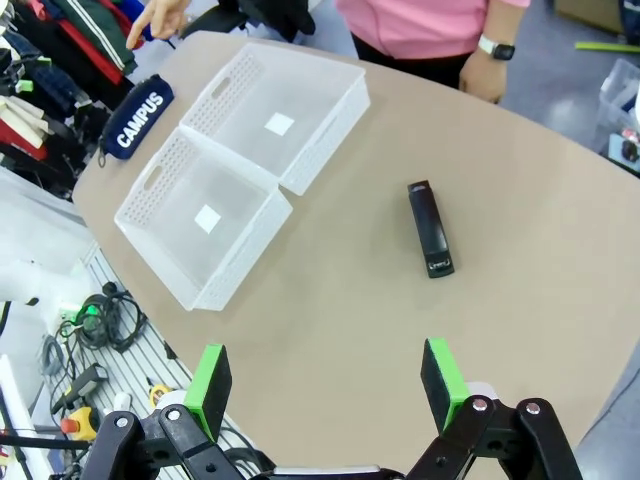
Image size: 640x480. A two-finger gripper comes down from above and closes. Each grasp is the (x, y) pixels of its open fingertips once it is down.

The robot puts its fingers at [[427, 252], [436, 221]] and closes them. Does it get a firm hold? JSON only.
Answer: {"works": false, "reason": "too_narrow"}

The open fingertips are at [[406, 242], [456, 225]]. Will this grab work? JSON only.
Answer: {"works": true}

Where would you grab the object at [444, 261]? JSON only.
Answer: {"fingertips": [[411, 237], [449, 225]]}

